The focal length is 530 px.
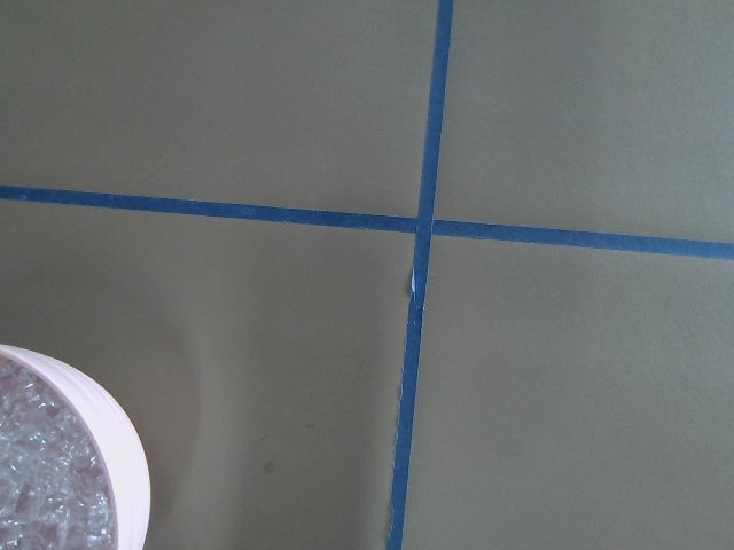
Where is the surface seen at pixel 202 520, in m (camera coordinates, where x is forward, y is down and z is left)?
(0.355, 0.166, 0.111)

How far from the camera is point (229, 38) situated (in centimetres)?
37.5

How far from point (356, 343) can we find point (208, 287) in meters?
0.109

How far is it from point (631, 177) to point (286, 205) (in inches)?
8.94

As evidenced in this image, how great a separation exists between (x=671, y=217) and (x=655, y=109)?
71 millimetres

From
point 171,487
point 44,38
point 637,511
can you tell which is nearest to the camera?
point 637,511

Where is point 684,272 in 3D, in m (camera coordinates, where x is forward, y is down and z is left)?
(0.335, -0.001, -0.199)

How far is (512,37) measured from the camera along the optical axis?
0.354 metres

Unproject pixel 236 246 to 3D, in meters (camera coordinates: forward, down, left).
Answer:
(0.365, -0.018, 0.090)

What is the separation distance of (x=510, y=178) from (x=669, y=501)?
22.5 centimetres

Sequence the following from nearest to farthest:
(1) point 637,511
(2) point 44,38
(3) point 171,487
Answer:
(1) point 637,511, (3) point 171,487, (2) point 44,38

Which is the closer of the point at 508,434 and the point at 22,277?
the point at 508,434

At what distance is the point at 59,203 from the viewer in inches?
14.98

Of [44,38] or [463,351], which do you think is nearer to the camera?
[463,351]

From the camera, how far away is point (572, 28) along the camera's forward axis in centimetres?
35.0

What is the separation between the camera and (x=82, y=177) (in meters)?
0.380

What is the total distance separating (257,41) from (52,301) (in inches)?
9.25

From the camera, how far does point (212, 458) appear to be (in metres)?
0.357

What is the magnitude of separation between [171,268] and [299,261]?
0.091 meters

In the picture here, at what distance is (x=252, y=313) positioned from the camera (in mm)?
361

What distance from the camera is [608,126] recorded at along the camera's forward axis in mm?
344

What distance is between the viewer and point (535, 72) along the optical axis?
0.351 metres

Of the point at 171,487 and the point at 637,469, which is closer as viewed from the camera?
the point at 637,469
